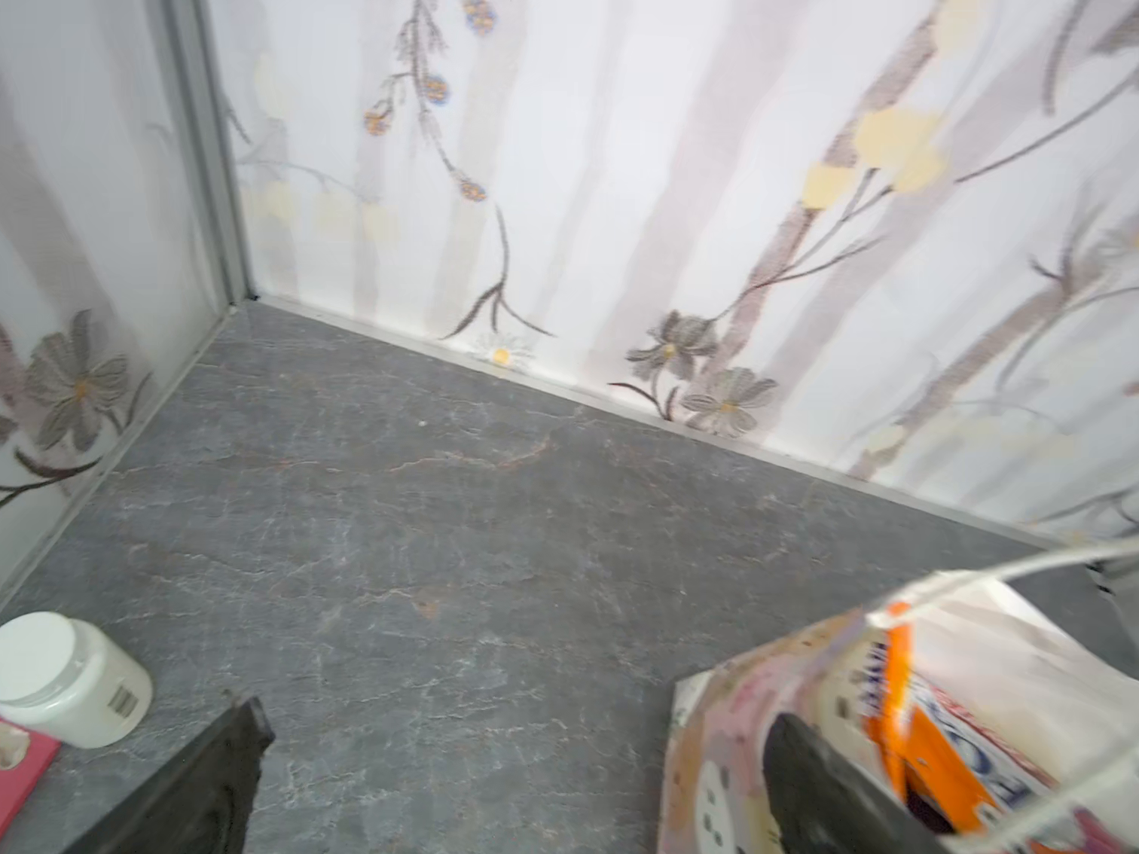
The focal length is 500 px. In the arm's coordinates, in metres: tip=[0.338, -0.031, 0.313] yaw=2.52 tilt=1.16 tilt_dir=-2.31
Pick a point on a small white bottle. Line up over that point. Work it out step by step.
Small white bottle: pixel (55, 675)
Where the gripper would land: (382, 841)
Offset right in the image ≈ -0.172 m
Offset up in the image ≈ 0.055 m
Image right, in the arm's axes = (cos(yaw), sin(yaw)) = (cos(2.52), sin(2.52)) = (-0.813, 0.582)
Image up, in the arm's axes = (-sin(yaw), cos(yaw)) = (-0.582, -0.813)
Move = offset right * image right + offset up * image up = -0.172 * (-0.813, 0.582) + 0.055 * (-0.582, -0.813) = (0.108, -0.145) m
Goal = tip + move = (0.338, -0.031) + (0.108, -0.145) = (0.446, -0.176) m
Length of the move = sqrt(0.108^2 + (-0.145)^2) = 0.181 m
Lined up to begin with (within 0.02 m)? 0.181 >= 0.02, so no
